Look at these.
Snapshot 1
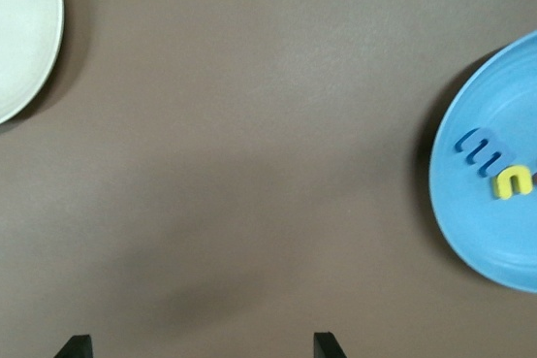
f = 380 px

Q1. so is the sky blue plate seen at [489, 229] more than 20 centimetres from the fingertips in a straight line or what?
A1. yes

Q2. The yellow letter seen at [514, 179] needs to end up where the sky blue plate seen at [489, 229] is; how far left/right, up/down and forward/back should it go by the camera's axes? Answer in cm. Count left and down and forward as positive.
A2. +1.2, +3.9, +1.1

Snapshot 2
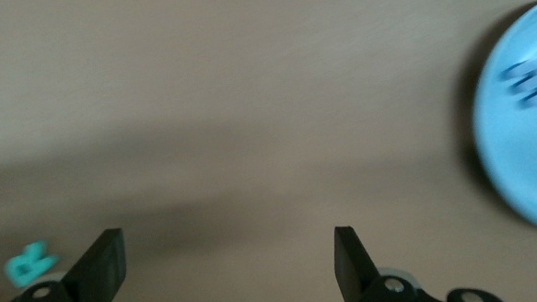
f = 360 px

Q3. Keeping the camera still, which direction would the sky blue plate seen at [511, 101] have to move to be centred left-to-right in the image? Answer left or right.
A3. left

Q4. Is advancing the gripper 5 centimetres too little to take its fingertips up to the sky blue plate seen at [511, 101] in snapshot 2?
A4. yes

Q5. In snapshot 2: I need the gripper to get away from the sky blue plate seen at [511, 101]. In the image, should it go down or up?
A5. down

